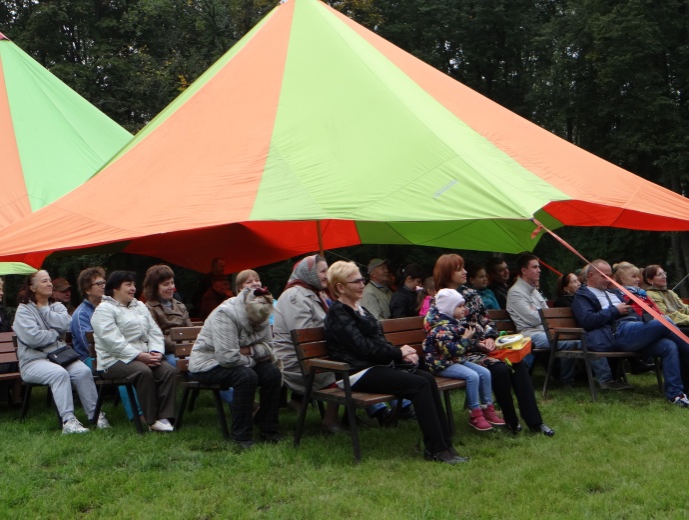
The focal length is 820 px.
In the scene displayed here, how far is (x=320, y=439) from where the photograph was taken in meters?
6.05

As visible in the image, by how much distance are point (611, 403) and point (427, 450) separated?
108 inches

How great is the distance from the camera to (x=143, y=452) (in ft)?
18.6

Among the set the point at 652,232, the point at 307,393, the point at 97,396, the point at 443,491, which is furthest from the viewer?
the point at 652,232

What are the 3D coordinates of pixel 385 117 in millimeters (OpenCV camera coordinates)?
(385, -1323, 7668)

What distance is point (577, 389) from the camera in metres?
8.34

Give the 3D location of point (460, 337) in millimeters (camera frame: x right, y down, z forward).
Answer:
(874, 581, 6195)

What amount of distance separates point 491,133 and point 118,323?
4.02 m

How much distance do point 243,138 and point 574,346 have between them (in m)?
3.82

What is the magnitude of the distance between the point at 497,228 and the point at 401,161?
4.06 m

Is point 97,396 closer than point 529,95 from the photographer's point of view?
Yes

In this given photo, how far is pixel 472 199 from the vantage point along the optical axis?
6742 millimetres

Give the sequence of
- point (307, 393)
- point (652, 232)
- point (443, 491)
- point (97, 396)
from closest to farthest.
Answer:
1. point (443, 491)
2. point (307, 393)
3. point (97, 396)
4. point (652, 232)

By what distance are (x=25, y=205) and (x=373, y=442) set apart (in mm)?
5549

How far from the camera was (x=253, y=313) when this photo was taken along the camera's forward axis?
5.93 metres

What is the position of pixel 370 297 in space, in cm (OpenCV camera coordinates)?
(29, 41, 912)

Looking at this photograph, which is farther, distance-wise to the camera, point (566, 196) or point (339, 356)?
point (566, 196)

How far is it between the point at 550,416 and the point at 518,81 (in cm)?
1809

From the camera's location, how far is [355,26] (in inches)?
368

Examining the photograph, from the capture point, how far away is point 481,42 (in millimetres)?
22734

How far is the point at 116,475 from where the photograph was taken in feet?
16.7

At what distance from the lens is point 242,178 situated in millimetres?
7262

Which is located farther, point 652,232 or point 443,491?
point 652,232
